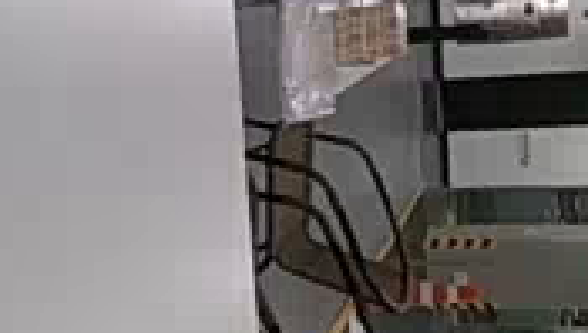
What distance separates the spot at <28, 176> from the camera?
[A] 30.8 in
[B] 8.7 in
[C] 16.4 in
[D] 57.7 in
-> C
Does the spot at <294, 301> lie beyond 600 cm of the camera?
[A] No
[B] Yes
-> A
